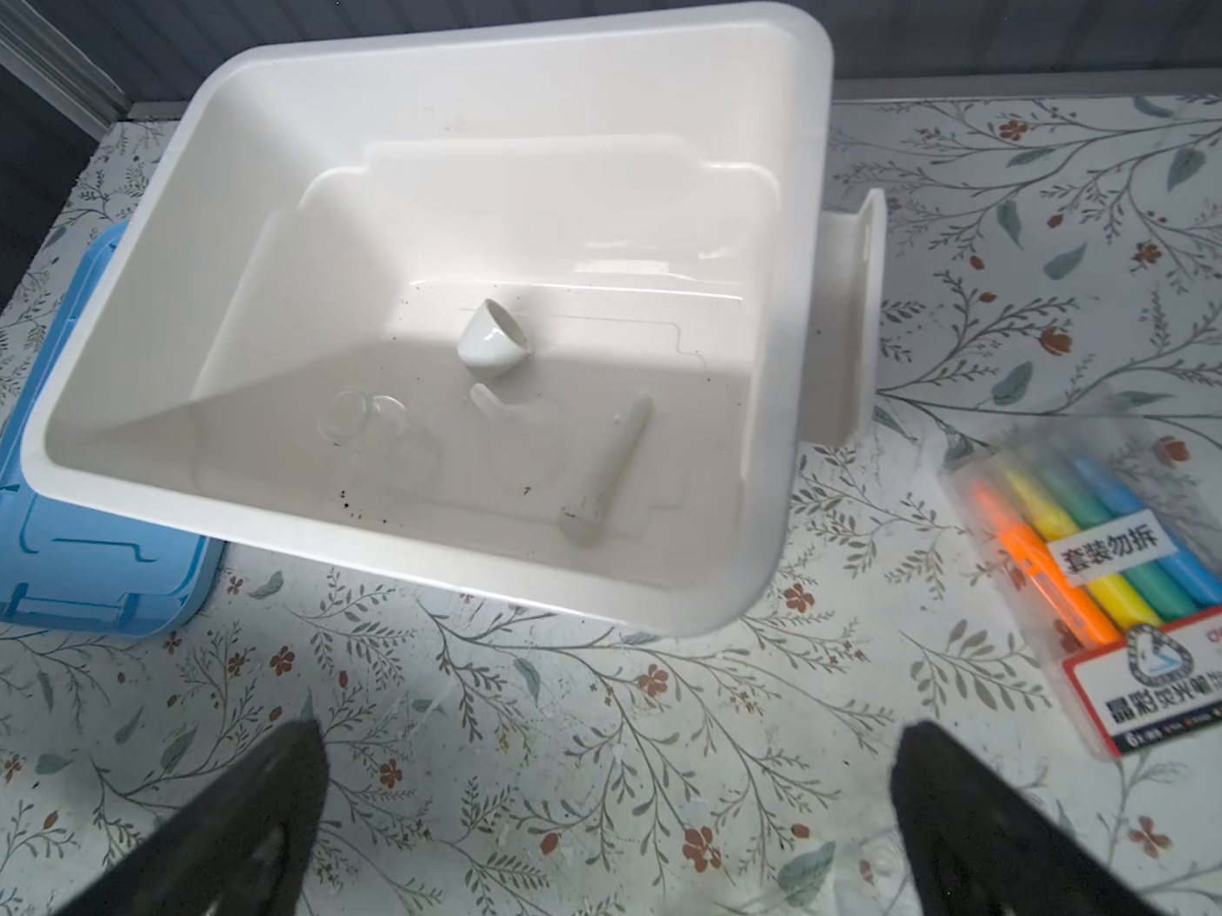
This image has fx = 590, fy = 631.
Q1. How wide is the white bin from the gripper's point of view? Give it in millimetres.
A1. Around 234 millimeters across.

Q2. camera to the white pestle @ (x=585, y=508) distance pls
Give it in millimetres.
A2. I'd estimate 367 millimeters.

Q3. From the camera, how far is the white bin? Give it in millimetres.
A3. 327 millimeters.

